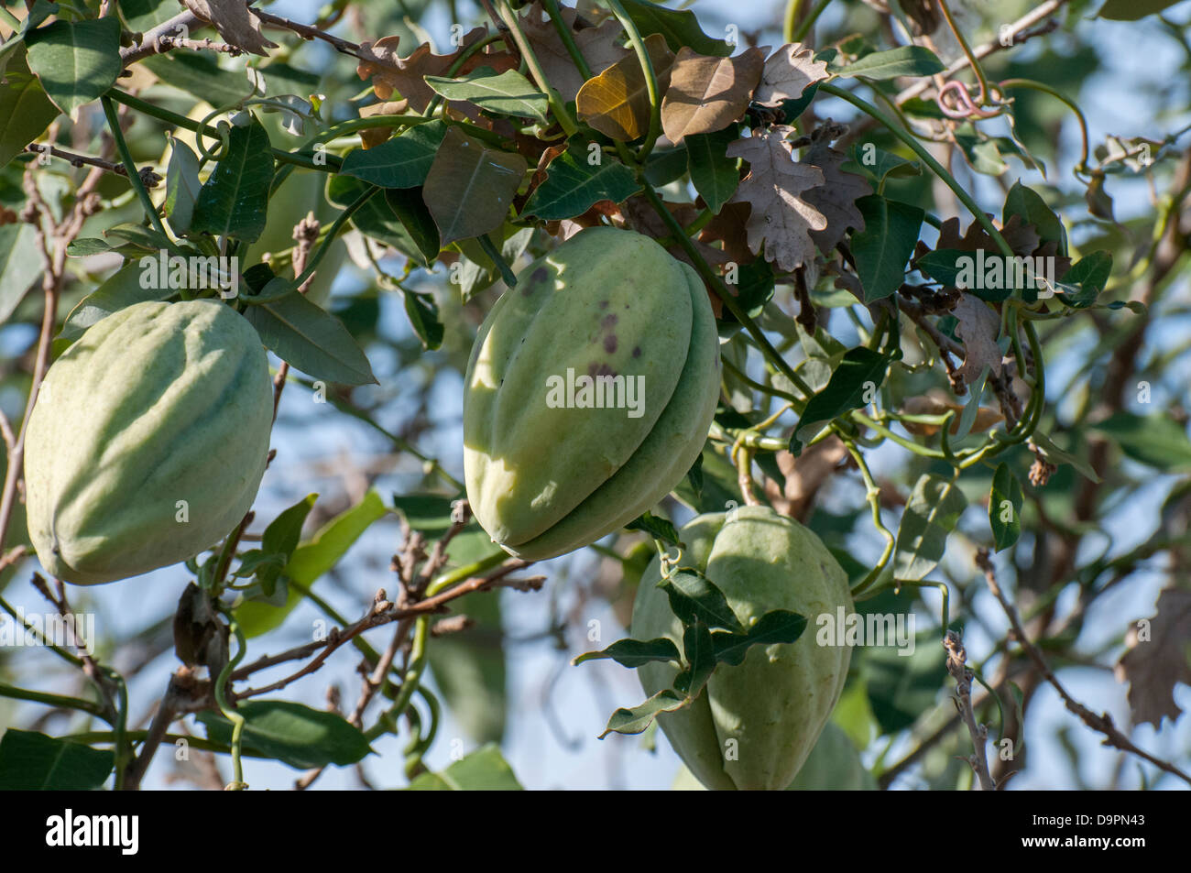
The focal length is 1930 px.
is the point at (87, 421) further away than 0.4 m from cam
Answer yes or no. Yes.
Are the camera and the dried oak leaf located at (778, 198) separated by more than 1.2 m? Answer yes or no. No.
Estimate the camera's range to the thin twig located at (966, 707). I need it in meters. A rough figure will do. 0.57 m.
At what distance from the camera does the ridged green fruit located at (549, 425) appear, in meters? A rough figure will do. 0.52 m.
Is the point at (590, 170) or the green leaf located at (292, 734) the nearer one? The point at (590, 170).
